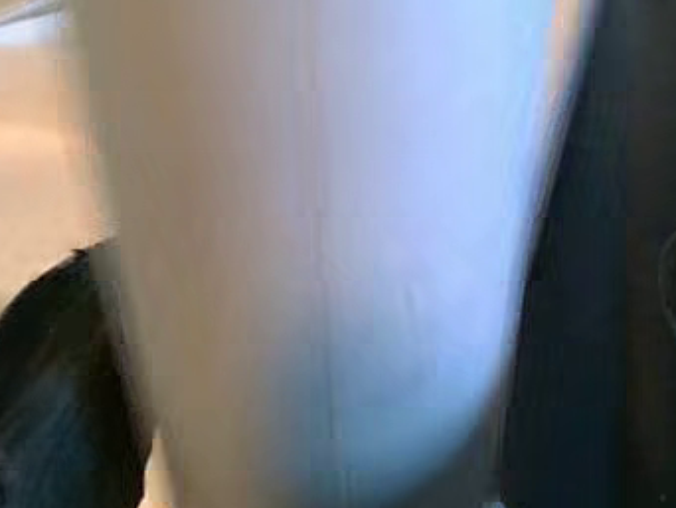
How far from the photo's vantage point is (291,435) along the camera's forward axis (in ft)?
0.216

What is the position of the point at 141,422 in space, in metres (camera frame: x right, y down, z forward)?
(-0.018, 0.015, 0.074)

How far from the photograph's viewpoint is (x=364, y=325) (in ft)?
0.201

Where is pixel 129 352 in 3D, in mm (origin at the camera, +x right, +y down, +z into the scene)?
(-18, 9, 72)

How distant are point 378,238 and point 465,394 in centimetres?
2.1

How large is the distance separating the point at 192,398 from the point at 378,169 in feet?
0.089

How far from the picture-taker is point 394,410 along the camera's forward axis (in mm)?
65

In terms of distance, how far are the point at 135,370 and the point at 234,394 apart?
0.011 meters

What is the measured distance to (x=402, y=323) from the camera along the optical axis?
0.062m

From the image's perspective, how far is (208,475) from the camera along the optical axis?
2.82 inches

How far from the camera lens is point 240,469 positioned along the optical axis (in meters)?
0.069

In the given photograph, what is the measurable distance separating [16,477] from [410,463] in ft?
0.102

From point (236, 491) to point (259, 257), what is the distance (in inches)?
0.89

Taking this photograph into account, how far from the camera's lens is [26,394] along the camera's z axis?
0.066 meters

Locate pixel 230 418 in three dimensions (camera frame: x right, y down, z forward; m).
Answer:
(-0.009, 0.013, 0.067)

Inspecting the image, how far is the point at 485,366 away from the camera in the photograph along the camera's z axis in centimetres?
7.4

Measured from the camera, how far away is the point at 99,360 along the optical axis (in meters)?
0.069
